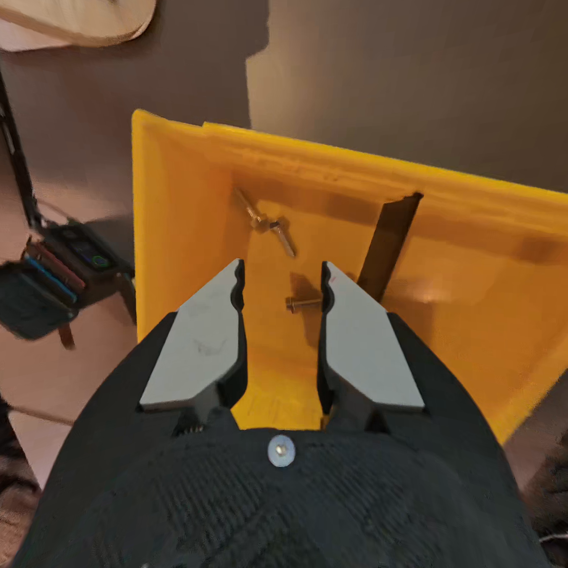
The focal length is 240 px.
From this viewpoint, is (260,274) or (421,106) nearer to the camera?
(421,106)

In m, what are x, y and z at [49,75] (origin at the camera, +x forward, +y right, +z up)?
(0.209, -0.206, 0.183)

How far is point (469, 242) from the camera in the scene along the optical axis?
7.72 inches

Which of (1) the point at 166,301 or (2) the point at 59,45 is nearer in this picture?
(1) the point at 166,301

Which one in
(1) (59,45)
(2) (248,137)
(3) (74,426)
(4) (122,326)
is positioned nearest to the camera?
(3) (74,426)

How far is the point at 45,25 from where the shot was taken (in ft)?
0.31

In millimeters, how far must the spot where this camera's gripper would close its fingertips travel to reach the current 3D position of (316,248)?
76

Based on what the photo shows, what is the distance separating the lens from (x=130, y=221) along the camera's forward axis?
0.25 meters

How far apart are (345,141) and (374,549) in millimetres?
219

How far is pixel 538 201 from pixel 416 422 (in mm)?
108

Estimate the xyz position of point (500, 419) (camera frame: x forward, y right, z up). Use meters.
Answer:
(0.193, 0.175, -0.109)

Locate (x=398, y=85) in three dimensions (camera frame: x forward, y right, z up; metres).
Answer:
(0.171, 0.082, 0.142)

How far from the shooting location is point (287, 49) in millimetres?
175

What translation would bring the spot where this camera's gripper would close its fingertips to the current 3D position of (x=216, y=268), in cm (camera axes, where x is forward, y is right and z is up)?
(7.6, -6.4, 0.0)

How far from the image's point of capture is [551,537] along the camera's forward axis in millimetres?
1291

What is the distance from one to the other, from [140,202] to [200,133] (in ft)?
0.16

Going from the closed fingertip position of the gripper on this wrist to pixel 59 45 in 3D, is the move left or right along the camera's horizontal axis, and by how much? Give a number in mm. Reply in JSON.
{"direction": "left", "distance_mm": 187}

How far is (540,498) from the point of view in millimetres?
1236

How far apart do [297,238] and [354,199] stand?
0.190 feet

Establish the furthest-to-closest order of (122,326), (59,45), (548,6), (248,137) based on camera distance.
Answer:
(122,326)
(59,45)
(548,6)
(248,137)

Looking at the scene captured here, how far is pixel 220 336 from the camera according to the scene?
0.270 feet

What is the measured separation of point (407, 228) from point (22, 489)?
3.79m

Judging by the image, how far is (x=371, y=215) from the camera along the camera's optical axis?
0.20m

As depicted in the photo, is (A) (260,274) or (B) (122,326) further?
(B) (122,326)

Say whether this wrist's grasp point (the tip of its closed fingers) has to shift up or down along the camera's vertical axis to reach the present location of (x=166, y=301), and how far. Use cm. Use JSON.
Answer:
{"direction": "down", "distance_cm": 2.7}

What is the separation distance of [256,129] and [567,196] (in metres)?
0.19

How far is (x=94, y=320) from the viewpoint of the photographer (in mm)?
303
